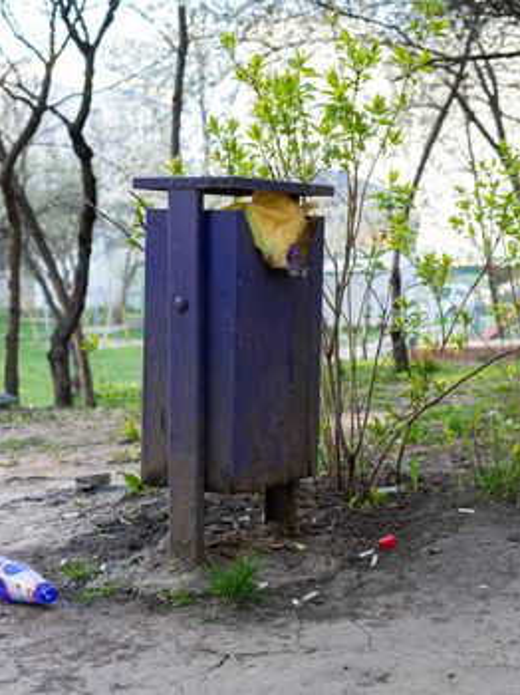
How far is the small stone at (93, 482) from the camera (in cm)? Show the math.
Endpoints: (75, 485), (111, 479)
True span: about 17.3 cm
Span in pixels = sqrt((111 - 75)^2 + (485 - 479)^2) = 36 px
Focal length: about 1220 px
Depth = focal length * true span / span in pixels = 1220 * 17.3 / 36 = 586.3 cm
